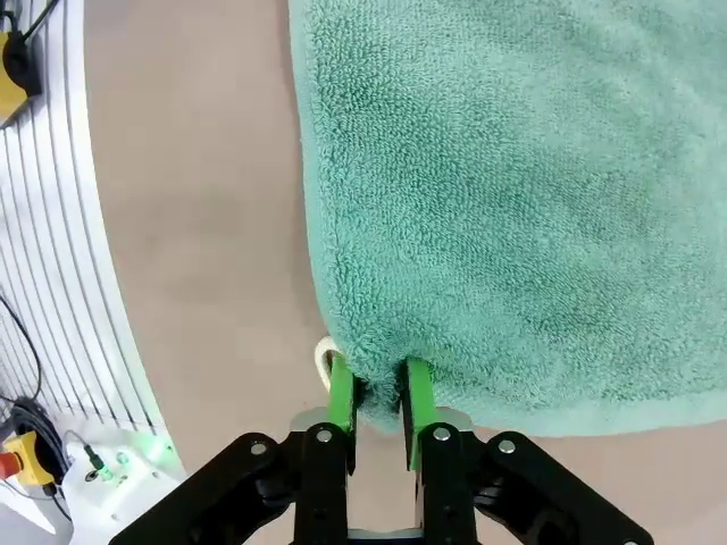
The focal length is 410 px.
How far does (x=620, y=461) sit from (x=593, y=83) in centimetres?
16.9

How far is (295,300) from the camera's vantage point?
15.4 centimetres

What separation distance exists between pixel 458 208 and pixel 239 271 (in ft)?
0.28

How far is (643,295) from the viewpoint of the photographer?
0.12 meters

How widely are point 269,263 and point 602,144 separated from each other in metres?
0.12

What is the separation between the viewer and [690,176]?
10.4 cm

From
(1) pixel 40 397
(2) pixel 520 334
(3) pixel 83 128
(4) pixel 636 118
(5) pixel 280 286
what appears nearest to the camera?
(4) pixel 636 118

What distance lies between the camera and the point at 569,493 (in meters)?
0.08

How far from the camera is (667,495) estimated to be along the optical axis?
0.546 feet

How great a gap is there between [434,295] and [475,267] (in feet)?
0.05

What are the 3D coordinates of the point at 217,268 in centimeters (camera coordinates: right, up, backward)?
(-5.8, 0.5, -15.4)

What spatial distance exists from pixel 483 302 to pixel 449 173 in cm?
4.3

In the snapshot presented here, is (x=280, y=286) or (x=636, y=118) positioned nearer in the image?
(x=636, y=118)

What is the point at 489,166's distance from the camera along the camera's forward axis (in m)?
0.12

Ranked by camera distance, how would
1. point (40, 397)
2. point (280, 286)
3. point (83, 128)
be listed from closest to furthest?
point (280, 286), point (83, 128), point (40, 397)

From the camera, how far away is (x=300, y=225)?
0.468ft

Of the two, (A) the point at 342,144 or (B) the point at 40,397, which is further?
(B) the point at 40,397

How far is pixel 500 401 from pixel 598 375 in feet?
0.13

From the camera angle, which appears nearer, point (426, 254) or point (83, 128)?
point (426, 254)

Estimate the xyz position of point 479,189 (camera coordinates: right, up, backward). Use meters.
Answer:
(0.034, 0.027, -0.118)

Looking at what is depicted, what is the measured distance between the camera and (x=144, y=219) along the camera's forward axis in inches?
5.97

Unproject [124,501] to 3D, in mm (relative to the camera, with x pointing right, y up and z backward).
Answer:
(-262, -239, -347)

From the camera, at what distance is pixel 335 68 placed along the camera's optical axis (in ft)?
0.35
